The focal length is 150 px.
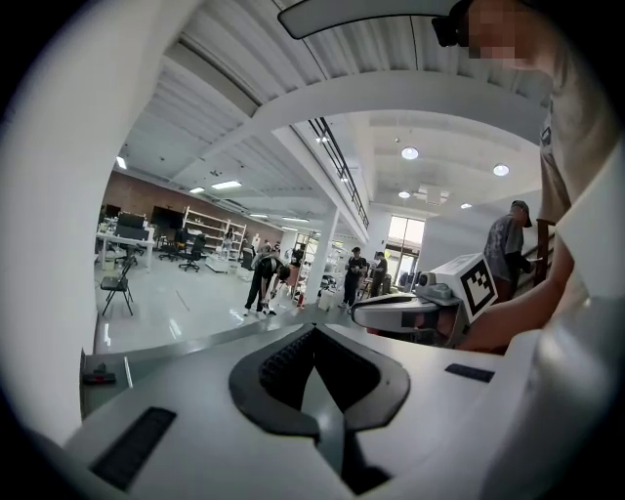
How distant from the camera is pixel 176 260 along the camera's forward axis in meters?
4.185

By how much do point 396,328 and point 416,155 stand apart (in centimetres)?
558.4

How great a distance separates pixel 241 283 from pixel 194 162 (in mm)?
3551

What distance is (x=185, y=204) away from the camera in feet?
14.491

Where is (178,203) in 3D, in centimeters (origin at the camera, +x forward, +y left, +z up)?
(420.8, 495.9, 178.7)

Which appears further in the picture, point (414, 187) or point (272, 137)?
point (414, 187)

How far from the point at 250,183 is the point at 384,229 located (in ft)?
22.835

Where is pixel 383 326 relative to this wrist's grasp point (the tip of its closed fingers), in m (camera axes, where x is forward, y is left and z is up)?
(0.053, -0.081, -0.041)

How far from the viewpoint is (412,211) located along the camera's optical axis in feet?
22.208

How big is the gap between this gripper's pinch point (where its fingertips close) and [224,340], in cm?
186.1

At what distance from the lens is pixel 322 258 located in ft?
11.316

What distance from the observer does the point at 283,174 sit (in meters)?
2.937

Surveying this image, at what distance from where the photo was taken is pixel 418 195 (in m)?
6.082

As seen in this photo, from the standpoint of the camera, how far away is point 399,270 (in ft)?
23.527

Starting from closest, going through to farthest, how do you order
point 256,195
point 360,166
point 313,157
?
1. point 313,157
2. point 256,195
3. point 360,166

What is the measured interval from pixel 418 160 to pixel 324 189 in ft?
16.533

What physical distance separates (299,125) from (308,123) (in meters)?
0.828

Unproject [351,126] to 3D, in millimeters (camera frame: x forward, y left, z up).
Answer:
(3530, -1161, 3734)

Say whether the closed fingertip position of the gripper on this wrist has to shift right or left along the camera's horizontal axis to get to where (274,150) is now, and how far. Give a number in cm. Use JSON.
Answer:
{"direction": "left", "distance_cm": 51.0}

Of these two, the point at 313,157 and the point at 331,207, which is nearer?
the point at 313,157

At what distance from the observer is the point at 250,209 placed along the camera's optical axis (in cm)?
561.8

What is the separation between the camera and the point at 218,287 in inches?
135.75

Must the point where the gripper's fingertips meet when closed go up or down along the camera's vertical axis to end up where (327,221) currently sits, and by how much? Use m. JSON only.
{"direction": "up", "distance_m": 0.790}

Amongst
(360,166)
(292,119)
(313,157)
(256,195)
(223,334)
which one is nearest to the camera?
(292,119)

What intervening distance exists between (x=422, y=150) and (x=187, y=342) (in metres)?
7.656

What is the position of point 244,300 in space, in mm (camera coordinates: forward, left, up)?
(3235, 1602, -1160)
